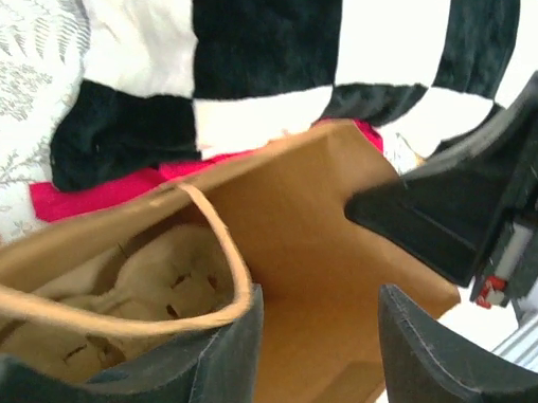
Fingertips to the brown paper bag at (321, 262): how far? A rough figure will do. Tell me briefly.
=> Around 15 centimeters, I'd say.
